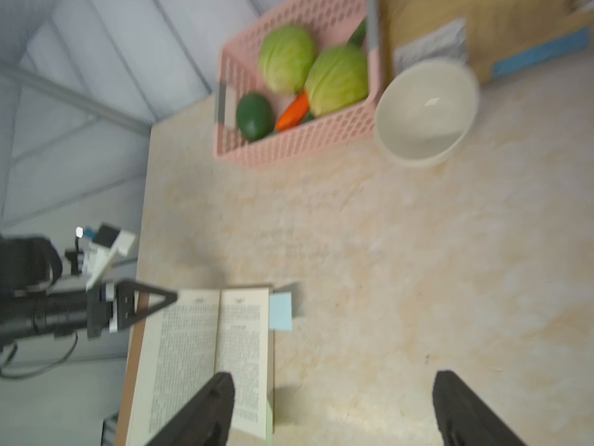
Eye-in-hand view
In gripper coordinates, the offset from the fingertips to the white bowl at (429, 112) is 11.3 centimeters right, 5.3 centimeters up and 28.9 centimeters forward.
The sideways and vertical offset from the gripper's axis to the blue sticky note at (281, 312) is 9.1 centimeters left and 23.1 centimeters down.
